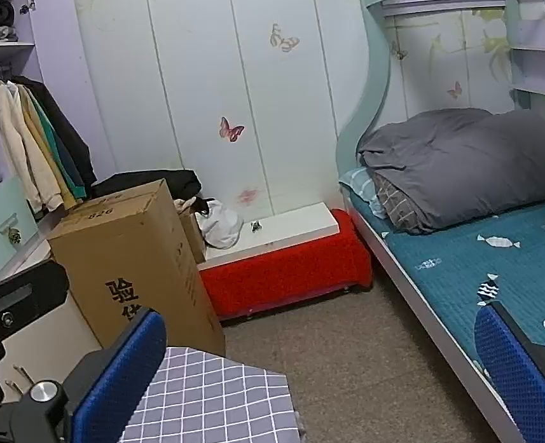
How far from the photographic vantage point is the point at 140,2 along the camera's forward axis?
5.259 feet

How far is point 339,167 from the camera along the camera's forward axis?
1.99 meters

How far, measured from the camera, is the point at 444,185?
4.481ft

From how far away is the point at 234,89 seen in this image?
5.956 ft

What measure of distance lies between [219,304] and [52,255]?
2.665 ft

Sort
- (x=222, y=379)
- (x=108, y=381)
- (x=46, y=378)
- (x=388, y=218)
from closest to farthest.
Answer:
(x=108, y=381) → (x=222, y=379) → (x=46, y=378) → (x=388, y=218)

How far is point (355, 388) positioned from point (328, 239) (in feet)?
2.25

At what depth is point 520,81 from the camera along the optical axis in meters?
1.83

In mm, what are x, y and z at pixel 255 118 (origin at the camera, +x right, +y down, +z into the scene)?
(-90, -503, 1880)

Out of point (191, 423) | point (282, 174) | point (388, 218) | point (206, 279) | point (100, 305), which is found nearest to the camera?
point (191, 423)

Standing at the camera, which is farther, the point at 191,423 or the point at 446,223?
the point at 446,223

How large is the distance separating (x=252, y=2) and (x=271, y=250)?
3.861ft

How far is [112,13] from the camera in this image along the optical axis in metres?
1.61

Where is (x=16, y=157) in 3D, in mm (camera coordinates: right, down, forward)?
(-993, -222, 1261)

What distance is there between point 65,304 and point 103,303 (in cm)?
15.6

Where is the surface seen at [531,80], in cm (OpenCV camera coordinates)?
(143.9, -78.9, 174.7)

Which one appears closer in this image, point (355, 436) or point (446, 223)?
point (355, 436)

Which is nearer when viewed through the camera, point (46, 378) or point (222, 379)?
point (222, 379)

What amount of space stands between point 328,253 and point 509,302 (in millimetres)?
922

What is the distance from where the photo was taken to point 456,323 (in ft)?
3.19

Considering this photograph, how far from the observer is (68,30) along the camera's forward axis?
5.091 ft

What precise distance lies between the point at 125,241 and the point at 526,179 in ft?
5.03

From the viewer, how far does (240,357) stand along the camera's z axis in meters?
1.70
